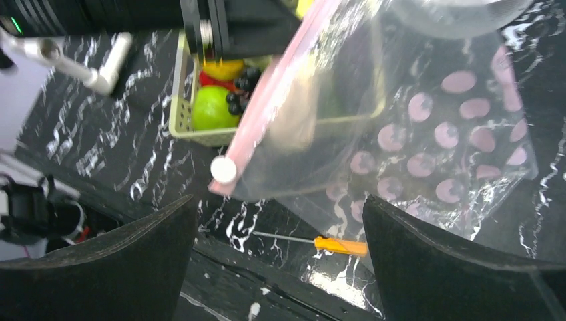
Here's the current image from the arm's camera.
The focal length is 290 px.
[request] Could you estimate how far pixel (478, 116) is from the camera? Reply in plain English.
[reply] The range from the camera to pixel (478, 116) is 379 mm.
[request] From the camera's point of view, is pixel (464, 210) more than 200 mm away?
[reply] yes
[request] depth of pixel (197, 146)
Reply in plain English.
[reply] From where the picture was taken, pixel (197, 146) is about 496 mm away.
[request] For this image, is the camera closer to pixel (115, 290) or not, when compared with pixel (47, 204)?
[reply] yes
[request] From where the camera sits, does pixel (379, 154) lie nearer than pixel (171, 49)?
[reply] yes
[request] Estimate the real-world distance between pixel (478, 116) and pixel (379, 154). Reply in plain English.
[reply] The Euclidean distance from pixel (478, 116) to pixel (379, 154) measures 135 mm.
[request] If you stretched a string from pixel (464, 210) straight to pixel (115, 290), how long would it be? Reply in plain English.
[reply] Between pixel (464, 210) and pixel (115, 290), the distance is 394 mm.
